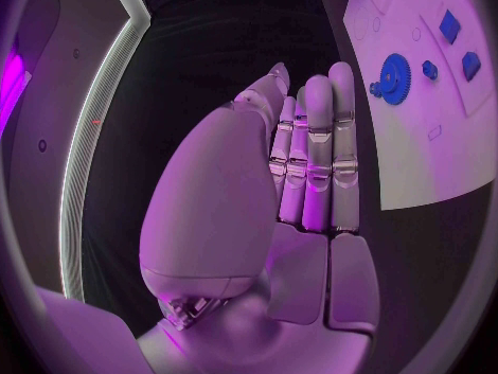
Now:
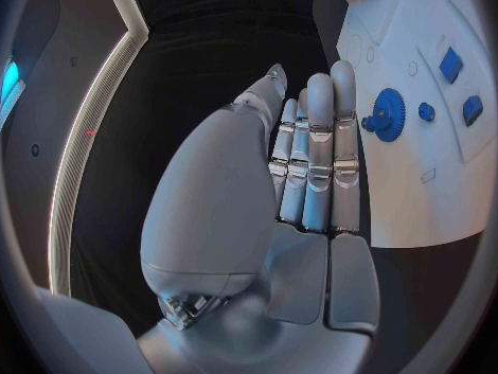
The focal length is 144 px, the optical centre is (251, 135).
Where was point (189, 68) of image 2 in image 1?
[194, 49]
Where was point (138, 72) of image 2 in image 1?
[142, 58]
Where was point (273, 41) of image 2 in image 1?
[278, 20]
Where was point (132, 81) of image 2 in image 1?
[137, 67]
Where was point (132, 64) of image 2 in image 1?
[136, 50]
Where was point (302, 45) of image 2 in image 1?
[307, 22]
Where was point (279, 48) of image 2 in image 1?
[284, 26]
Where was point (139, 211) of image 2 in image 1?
[148, 193]
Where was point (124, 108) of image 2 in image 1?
[130, 94]
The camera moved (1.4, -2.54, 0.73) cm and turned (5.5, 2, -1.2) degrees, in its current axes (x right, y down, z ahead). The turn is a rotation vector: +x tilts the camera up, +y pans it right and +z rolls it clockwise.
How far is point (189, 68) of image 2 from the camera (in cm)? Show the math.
In image 1: (194, 49)
Lens distortion: too large to triangulate
Depth by eye ≈ 94.4 cm
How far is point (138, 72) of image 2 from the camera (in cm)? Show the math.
In image 1: (142, 58)
Lens distortion: too large to triangulate
Depth by eye ≈ 100.2 cm
